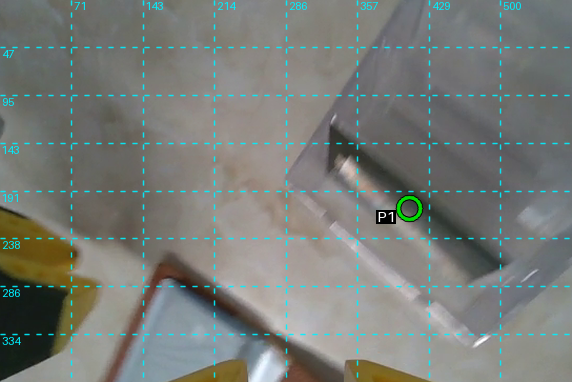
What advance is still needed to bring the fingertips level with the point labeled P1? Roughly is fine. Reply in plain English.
12 cm forward.
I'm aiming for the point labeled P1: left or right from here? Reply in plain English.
Going by the photo, right.
